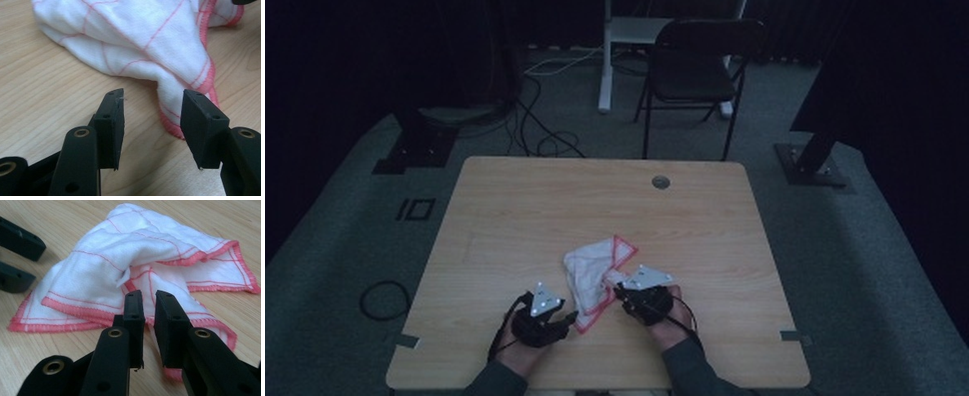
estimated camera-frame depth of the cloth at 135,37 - 0.109 m
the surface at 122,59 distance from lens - 0.124 m
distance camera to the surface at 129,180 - 0.103 m
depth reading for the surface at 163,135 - 0.117 m
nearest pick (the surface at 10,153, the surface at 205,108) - The surface at 205,108
